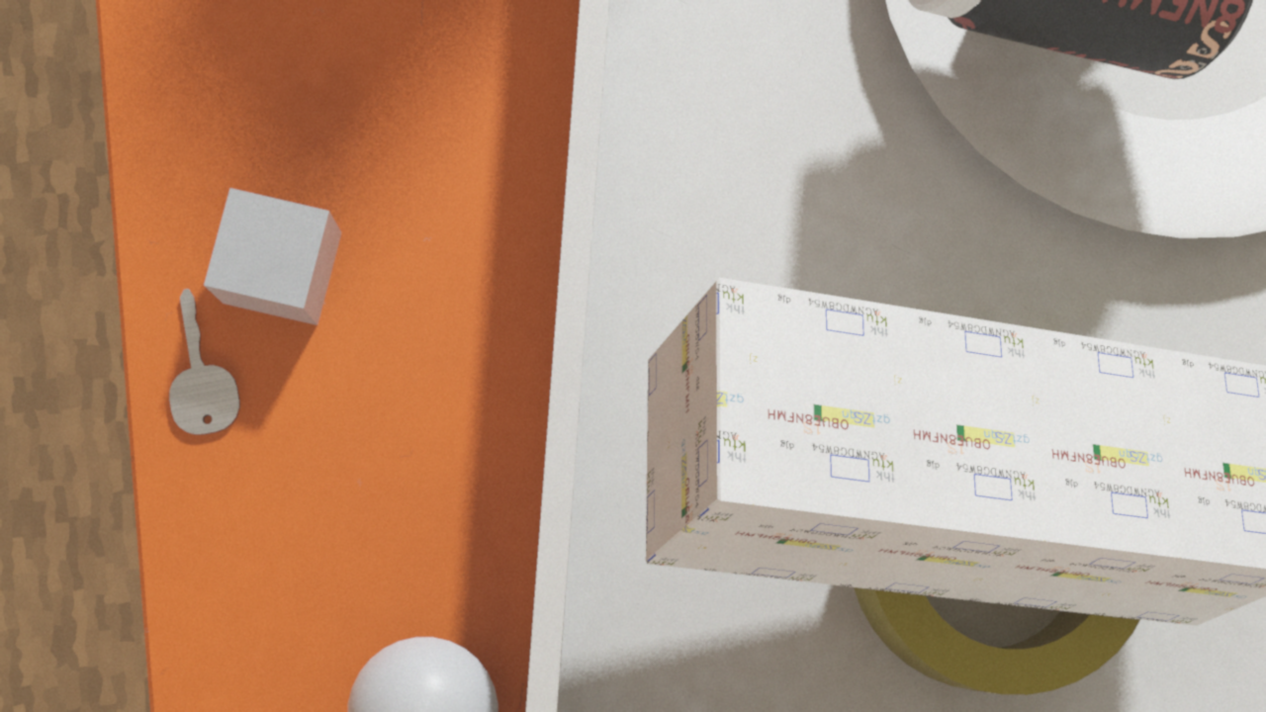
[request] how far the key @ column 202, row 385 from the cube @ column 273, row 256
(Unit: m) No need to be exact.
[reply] 0.07 meters
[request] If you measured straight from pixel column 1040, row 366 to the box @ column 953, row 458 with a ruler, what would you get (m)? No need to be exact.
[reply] 0.05 meters
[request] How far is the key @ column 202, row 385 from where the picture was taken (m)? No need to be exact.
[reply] 0.74 meters
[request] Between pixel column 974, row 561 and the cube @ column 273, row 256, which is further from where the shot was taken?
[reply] the cube @ column 273, row 256
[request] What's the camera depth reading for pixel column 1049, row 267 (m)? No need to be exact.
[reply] 0.75 meters
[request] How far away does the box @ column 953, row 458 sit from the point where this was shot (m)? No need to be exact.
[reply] 0.59 meters
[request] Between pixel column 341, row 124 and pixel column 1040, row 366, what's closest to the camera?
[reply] pixel column 1040, row 366
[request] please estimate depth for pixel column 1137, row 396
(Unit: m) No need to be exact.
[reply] 0.62 meters
